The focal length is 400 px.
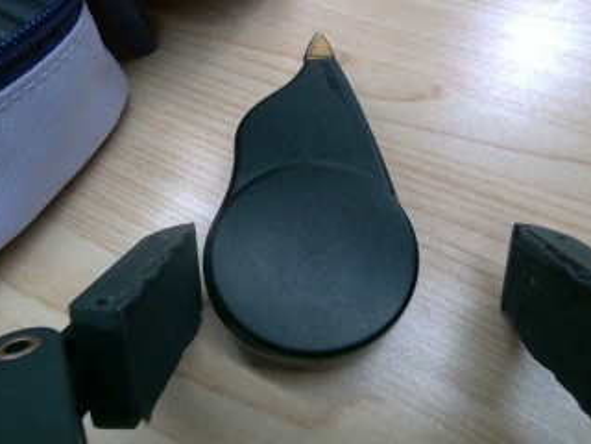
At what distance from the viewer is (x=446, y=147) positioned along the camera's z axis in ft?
0.399

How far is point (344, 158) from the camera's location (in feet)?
0.340

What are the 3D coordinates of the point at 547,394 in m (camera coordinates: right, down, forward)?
(0.059, 0.041, 0.090)

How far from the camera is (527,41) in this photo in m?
0.139

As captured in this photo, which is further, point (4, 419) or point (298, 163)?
point (298, 163)

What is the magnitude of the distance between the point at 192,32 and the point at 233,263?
101 mm

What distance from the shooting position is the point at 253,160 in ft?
0.344

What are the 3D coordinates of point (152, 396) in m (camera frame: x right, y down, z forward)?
(-0.024, 0.029, 0.068)

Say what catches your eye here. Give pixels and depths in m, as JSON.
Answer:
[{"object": "black teardrop-shaped correction tape dispenser", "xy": [311, 243], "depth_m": 0.091}]

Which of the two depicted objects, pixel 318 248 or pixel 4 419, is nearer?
pixel 4 419

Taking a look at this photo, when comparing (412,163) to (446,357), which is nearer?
(446,357)

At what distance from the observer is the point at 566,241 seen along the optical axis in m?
0.074

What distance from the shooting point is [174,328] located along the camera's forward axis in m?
0.078

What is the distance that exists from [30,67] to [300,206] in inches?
2.73

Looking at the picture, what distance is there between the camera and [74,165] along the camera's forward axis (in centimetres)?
11.6

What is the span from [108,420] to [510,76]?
0.147 metres

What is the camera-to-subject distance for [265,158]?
105 millimetres
